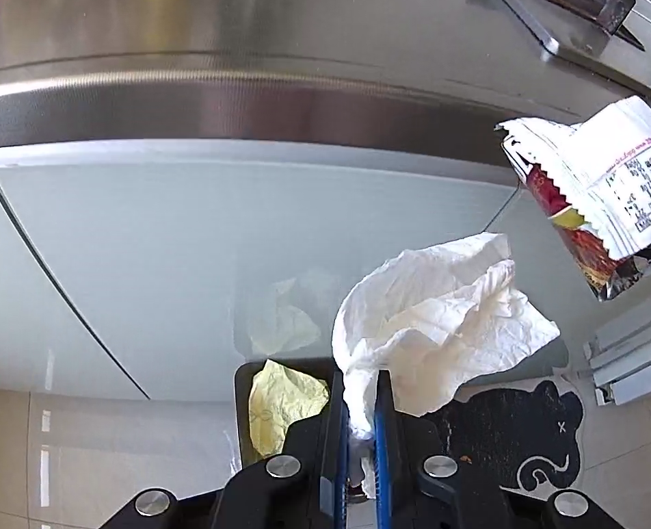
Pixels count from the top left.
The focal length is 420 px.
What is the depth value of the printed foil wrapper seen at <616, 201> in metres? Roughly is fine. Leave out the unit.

0.09

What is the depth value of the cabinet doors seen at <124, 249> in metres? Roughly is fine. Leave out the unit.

0.31

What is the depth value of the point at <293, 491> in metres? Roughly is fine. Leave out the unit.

0.07

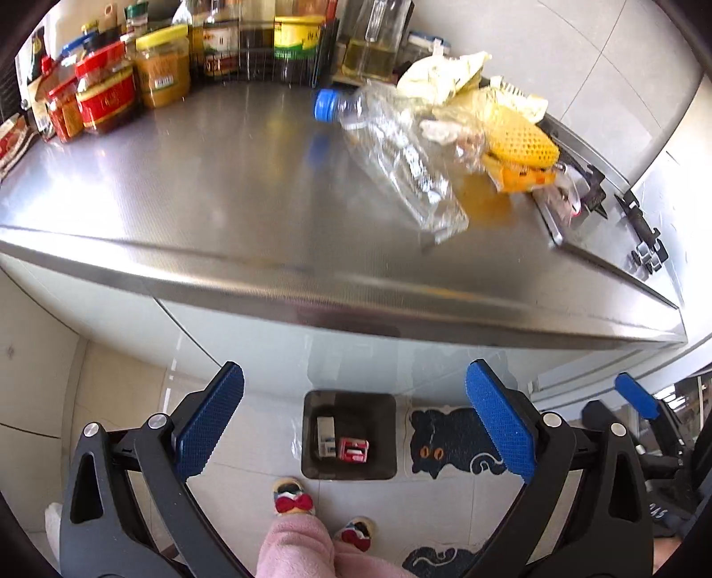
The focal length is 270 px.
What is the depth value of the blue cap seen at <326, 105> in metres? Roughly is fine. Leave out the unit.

0.20

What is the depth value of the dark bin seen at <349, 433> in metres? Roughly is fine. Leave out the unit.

0.62

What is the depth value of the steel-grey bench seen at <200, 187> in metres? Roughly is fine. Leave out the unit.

0.17

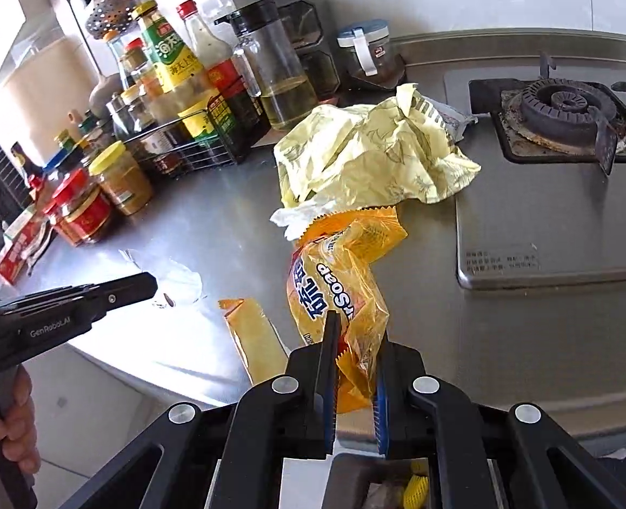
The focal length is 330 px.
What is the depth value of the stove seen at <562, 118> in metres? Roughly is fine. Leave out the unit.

0.24

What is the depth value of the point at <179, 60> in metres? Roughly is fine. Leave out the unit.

0.36

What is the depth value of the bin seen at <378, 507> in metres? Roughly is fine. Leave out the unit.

0.57

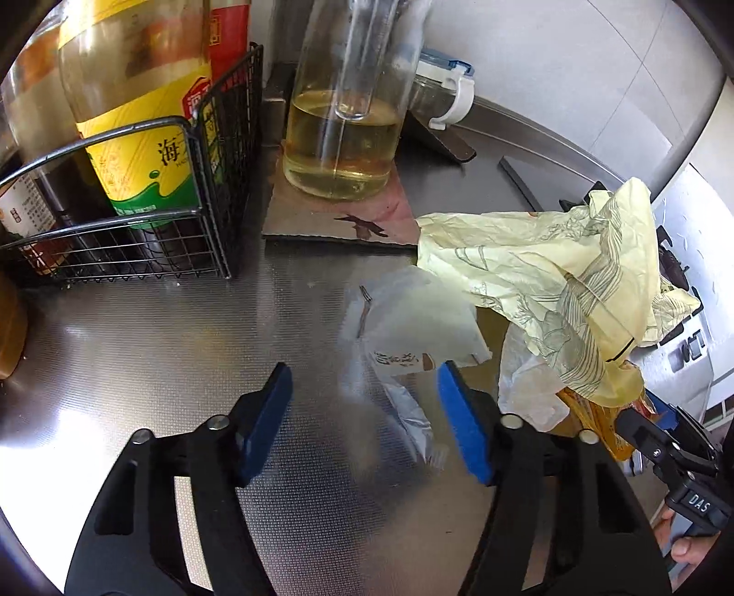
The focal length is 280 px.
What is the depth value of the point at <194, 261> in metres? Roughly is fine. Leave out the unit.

0.13

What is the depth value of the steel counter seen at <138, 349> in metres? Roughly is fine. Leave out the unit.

0.11

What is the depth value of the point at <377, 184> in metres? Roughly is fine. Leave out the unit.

0.19

